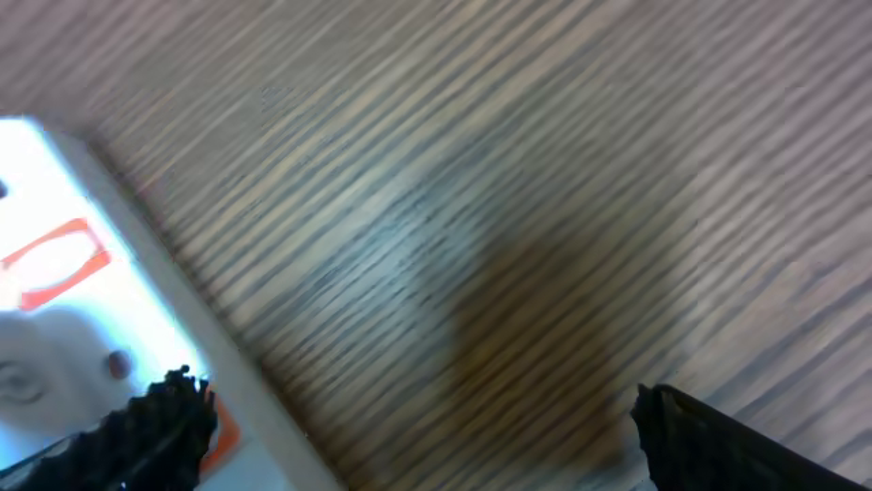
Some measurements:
Determine the lateral and vertical displacement of the end effector required to align it with the red switch located at (53, 259) in the tool frame. Roughly is fine. Answer: left by 0.09 m and up by 0.02 m
